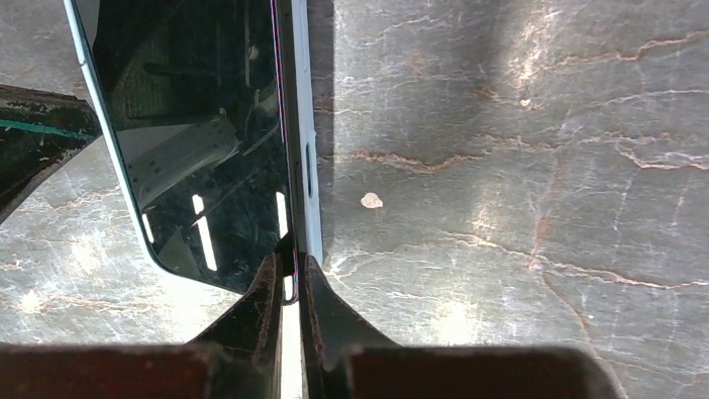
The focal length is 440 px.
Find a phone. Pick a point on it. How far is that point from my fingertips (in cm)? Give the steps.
Where the fingertips would meet: at (291, 265), depth ≈ 14.9 cm
Phone: at (190, 36), depth ≈ 12.5 cm
Forward = object depth − fingertip depth = 12.5 − 14.9 = -2.4 cm
Right of the fingertips ≈ -2.9 cm
Down from the fingertips ≈ -6.9 cm
Straight-line distance = √(forward² + right² + down²) = √((-2.4)² + (-2.9)² + (-6.9)²) = 7.9 cm
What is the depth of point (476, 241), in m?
0.14
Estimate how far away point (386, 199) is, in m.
0.15
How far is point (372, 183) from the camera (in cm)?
14.6
